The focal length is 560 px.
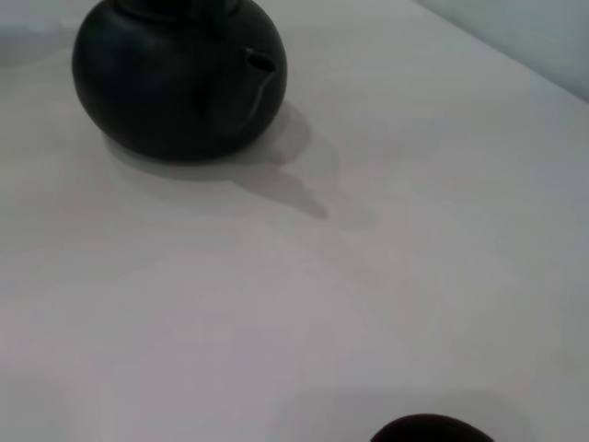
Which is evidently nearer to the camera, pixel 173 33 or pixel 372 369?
pixel 372 369

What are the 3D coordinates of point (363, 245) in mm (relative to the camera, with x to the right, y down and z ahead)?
(33, 12, 294)

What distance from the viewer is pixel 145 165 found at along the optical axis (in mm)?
341

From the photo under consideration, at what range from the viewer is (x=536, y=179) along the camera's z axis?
0.35 meters

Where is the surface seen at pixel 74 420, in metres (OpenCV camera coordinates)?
(-0.084, 0.073, 0.208)

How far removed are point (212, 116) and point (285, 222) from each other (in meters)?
0.07

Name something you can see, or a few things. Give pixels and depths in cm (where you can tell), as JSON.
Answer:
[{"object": "teacup", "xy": [431, 431]}, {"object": "teapot", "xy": [179, 79], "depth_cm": 29.7}]

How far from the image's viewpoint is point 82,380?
0.22 meters

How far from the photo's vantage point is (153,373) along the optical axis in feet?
0.74

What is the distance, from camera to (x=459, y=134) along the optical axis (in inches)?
15.42

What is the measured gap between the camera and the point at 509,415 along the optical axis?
22.0 cm

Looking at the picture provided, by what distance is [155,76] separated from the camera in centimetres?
29.8

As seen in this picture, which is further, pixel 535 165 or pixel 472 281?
pixel 535 165

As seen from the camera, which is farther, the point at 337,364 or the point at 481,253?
the point at 481,253

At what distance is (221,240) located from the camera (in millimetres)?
290

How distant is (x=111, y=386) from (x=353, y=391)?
0.10m

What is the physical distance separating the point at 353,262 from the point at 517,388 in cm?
9.4

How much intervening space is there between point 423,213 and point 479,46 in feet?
0.91
